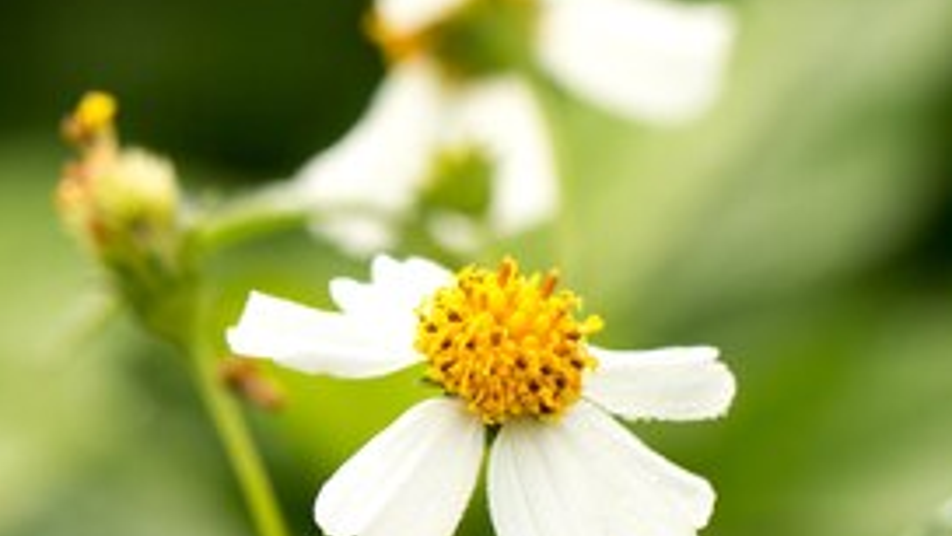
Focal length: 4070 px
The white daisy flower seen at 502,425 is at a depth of 22.3 centimeters.
